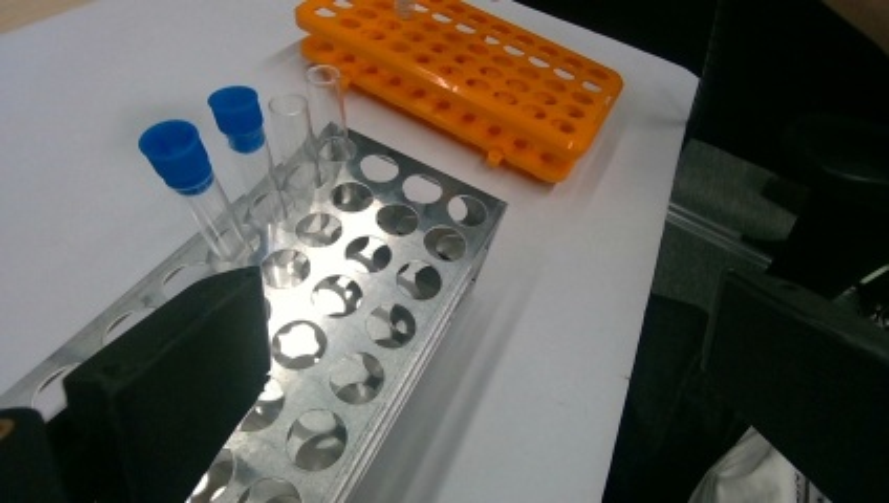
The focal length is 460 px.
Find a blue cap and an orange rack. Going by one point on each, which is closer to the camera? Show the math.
Blue cap: at (170, 145), depth ≈ 13.4 cm
Orange rack: at (508, 89), depth ≈ 32.7 cm
Comparison: 13.4 < 32.7
Closer: blue cap
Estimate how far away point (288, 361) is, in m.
0.154
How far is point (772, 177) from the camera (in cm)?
149.3
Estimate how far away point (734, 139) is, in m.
1.248
